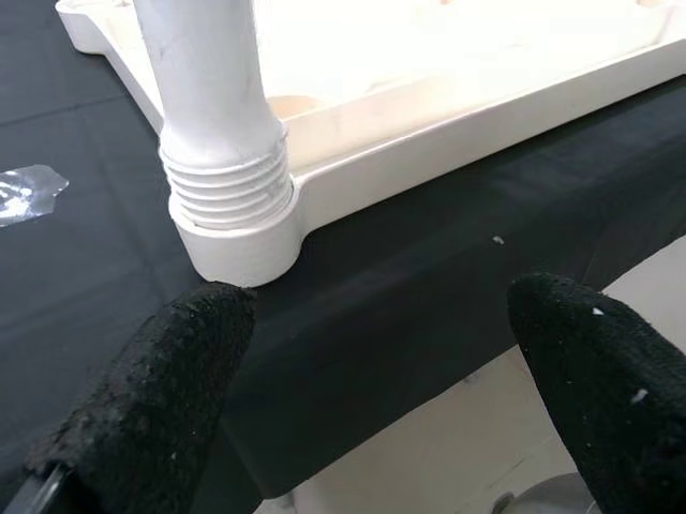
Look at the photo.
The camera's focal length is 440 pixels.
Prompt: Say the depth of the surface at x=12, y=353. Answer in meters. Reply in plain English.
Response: The camera sees the surface at x=12, y=353 at a depth of 0.165 m.

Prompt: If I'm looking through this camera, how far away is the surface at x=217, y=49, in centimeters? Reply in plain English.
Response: Seen from the camera, the surface at x=217, y=49 lies at a depth of 11.9 cm.

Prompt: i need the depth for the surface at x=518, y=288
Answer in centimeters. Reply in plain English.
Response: The surface at x=518, y=288 appears at a camera distance of 9.9 cm.

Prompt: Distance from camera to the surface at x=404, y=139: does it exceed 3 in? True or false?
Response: true

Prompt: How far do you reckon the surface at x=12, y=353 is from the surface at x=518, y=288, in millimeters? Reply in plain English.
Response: Measured in 3D, the distance from the surface at x=12, y=353 to the surface at x=518, y=288 is 181 mm.

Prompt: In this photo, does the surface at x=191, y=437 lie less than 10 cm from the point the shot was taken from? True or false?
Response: true

